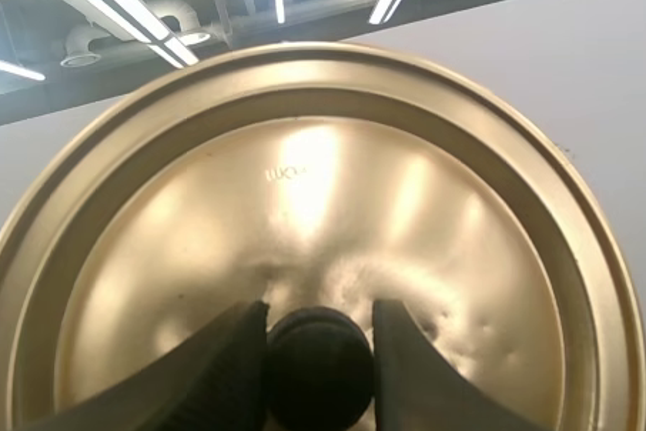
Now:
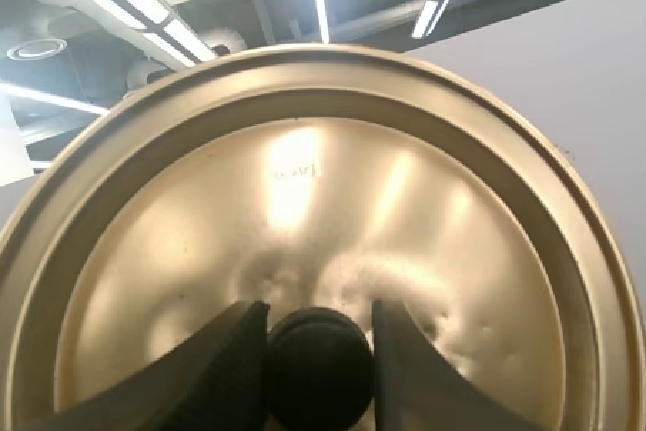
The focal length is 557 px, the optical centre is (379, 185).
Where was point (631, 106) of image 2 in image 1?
[599, 110]
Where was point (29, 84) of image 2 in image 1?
out of view
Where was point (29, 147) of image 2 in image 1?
out of view
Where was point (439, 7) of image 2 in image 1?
out of view
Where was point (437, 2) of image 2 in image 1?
out of view
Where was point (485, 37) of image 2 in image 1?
[454, 26]
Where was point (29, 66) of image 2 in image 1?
out of view
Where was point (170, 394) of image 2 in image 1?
on the gripper
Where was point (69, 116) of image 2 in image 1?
out of view
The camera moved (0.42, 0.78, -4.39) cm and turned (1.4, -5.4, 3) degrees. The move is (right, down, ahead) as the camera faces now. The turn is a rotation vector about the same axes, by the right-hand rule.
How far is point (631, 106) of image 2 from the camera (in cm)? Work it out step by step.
Same point in image 1: (599, 110)
Lens distortion: small
With the camera's turn undone = (599, 110) rotated by (-1.4, 5.4, -3) degrees = (657, 108)
Shift in x = 657 − 631 = 26 px
Pixels from centre = 657 − 379 = 278 px
Depth = (focal length × move right − pixels from centre × move ahead) / shift = (557 × 0.42 − 278 × (-4.39)) / 26 = (233.94 − (-1220.42)) / 26 = 1454.36 / 26 = 55.9 cm
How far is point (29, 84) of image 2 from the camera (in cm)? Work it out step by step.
Same point in image 1: out of view, so can't triangulate
Depth ≈ 403.0 cm
